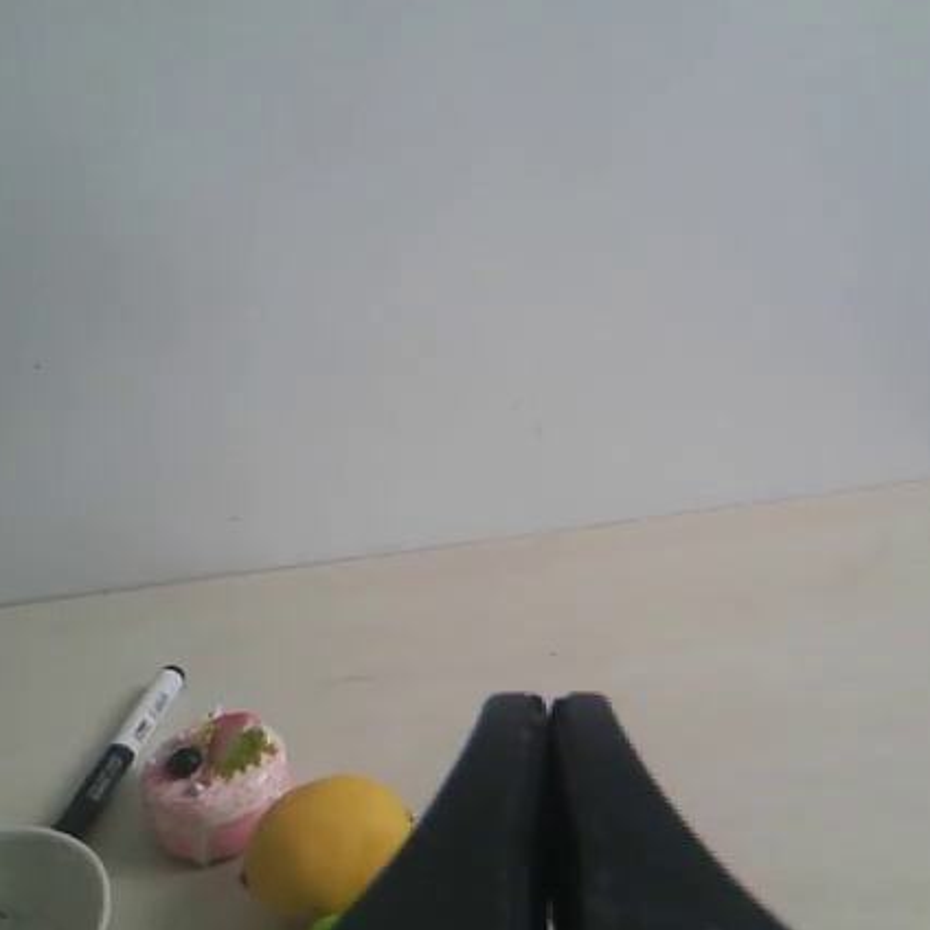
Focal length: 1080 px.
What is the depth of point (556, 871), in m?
0.099
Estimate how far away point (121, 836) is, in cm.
52.1
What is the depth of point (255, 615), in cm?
68.8
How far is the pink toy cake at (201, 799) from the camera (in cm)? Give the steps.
True size ≈ 7.3 cm
Edge pixels: (165, 851), (260, 717)
Size in the image = √((260 - 165)² + (851 - 717)²) = 164 px
Depth = focal length · true size / size in the image = 1080 · 7.3 / 164 = 48.1 cm
